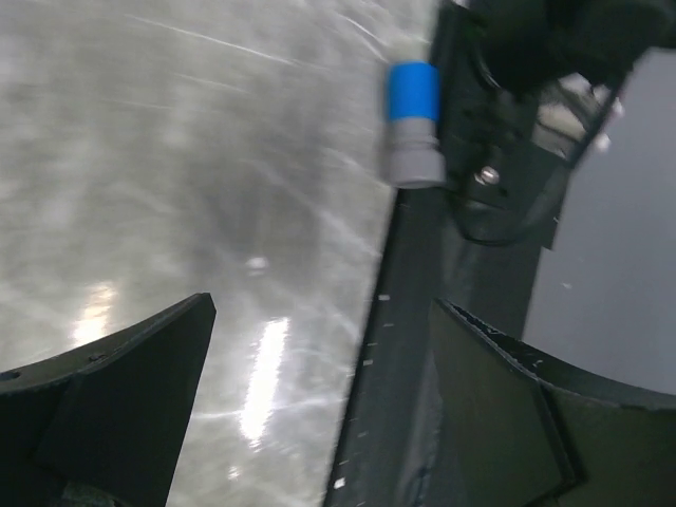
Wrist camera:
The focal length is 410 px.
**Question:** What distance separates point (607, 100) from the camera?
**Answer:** 0.214 m

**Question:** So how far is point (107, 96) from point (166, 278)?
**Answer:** 0.097 m

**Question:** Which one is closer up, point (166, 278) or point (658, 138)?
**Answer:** point (166, 278)

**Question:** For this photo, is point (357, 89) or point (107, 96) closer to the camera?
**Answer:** point (107, 96)

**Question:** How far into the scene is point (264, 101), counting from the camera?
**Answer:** 0.231 m

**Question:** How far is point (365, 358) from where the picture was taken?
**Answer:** 0.261 m

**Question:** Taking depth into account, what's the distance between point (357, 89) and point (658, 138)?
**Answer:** 0.255 m

